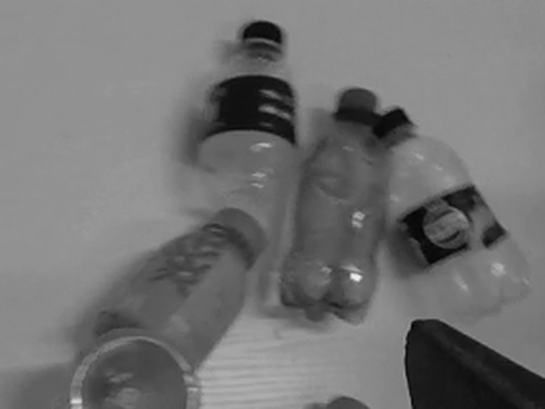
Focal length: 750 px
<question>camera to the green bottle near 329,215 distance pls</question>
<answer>From where the picture was taken, the green bottle near 329,215 is about 18.7 inches away.</answer>
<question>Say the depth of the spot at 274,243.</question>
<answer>The camera's distance to the spot at 274,243 comes out to 19.5 inches.</answer>
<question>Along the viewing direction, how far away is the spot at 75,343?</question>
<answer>Along the camera's viewing axis, the spot at 75,343 is 16.9 inches out.</answer>
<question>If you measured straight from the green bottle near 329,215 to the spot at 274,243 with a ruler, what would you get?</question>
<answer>The distance separating the green bottle near 329,215 and the spot at 274,243 is roughly 1.7 inches.</answer>
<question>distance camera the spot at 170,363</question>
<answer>Judging by eye, the spot at 170,363 is 13.0 inches from the camera.</answer>
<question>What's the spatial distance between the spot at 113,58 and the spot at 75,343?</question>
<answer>distance from the spot at 113,58 to the spot at 75,343 is roughly 7.6 inches</answer>
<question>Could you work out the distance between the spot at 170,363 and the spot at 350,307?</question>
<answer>The estimated distance from the spot at 350,307 to the spot at 170,363 is 6.2 inches.</answer>
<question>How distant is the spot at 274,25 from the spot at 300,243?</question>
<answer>The direct distance between the spot at 300,243 and the spot at 274,25 works out to 6.0 inches.</answer>
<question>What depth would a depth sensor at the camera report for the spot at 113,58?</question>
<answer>The spot at 113,58 lies at roughly 19.6 inches from the camera.</answer>
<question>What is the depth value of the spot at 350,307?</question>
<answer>The spot at 350,307 is at a depth of 18.0 inches.</answer>
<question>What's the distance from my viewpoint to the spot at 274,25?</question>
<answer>The z-distance from the camera to the spot at 274,25 is 20.3 inches.</answer>
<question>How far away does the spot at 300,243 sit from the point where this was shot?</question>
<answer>The estimated depth of the spot at 300,243 from the camera is 18.6 inches.</answer>
